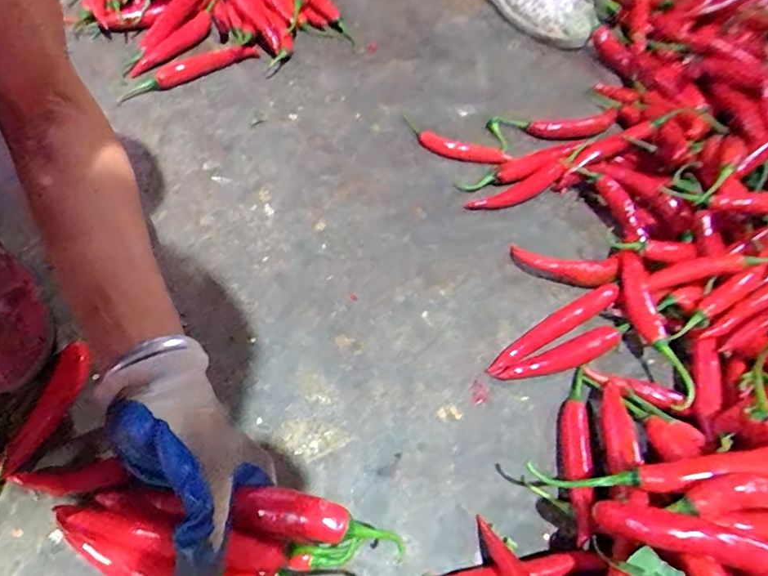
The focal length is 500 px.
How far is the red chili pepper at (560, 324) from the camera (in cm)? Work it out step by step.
Edge pixels: (487, 368), (618, 287)
Actual size ≈ 12.6 cm
Size in pixels = sqrt((618 - 487)^2 + (368 - 287)^2) = 154 px
Distance = focal length * actual size / size in pixels = 500 * 12.6 / 154 = 40.9 cm
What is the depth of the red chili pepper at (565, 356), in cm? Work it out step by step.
Edge pixels: (503, 380), (619, 329)
Actual size ≈ 10.0 cm
Size in pixels = sqrt((619 - 503)^2 + (380 - 329)^2) = 127 px
Distance = focal length * actual size / size in pixels = 500 * 10.0 / 127 = 39.4 cm
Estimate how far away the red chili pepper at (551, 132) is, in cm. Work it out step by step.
Edge pixels: (486, 126), (617, 117)
Actual size ≈ 14.2 cm
Size in pixels = sqrt((617 - 486)^2 + (126 - 117)^2) = 131 px
Distance = focal length * actual size / size in pixels = 500 * 14.2 / 131 = 54.2 cm
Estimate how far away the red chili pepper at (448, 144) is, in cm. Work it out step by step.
Edge pixels: (406, 122), (513, 159)
Actual size ≈ 11.7 cm
Size in pixels = sqrt((513 - 406)^2 + (159 - 122)^2) = 113 px
Distance = focal length * actual size / size in pixels = 500 * 11.7 / 113 = 51.8 cm
